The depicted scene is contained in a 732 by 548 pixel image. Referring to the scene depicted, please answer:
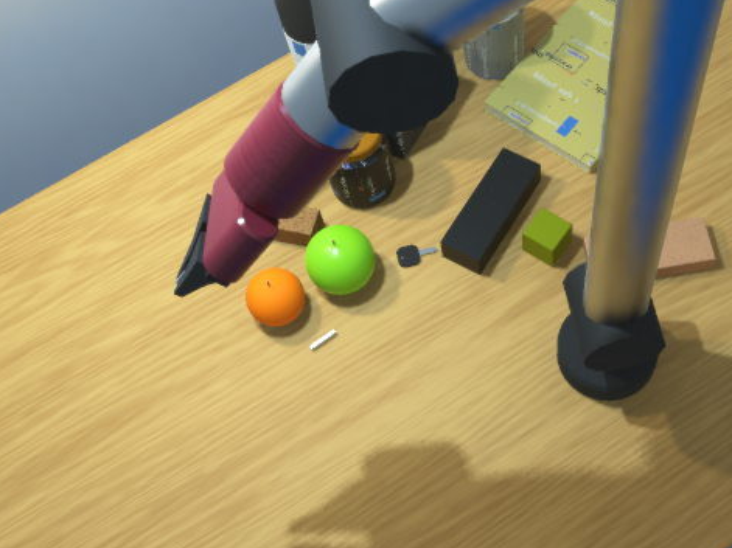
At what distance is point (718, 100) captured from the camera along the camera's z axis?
3.975 ft

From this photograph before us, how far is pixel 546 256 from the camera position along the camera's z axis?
113.4 centimetres

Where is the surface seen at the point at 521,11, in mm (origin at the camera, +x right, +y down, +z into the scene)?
(177, -298, 1185)

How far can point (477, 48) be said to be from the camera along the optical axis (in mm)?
1221

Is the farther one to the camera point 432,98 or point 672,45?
point 432,98

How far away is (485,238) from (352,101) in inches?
20.65

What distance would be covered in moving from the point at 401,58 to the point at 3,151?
1049 millimetres

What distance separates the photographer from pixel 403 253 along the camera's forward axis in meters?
1.18

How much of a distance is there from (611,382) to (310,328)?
0.33 m

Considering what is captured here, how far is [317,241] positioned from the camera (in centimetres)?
112.7

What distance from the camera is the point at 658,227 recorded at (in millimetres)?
790

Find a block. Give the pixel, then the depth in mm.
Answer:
[490,211], 1148 mm

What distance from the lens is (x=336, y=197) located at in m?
1.23

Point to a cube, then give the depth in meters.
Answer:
(547, 236), 1.120 meters

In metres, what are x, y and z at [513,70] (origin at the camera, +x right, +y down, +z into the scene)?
(0.177, -0.244, 1.251)

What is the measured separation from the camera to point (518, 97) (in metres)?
1.23

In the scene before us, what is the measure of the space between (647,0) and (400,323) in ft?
2.04
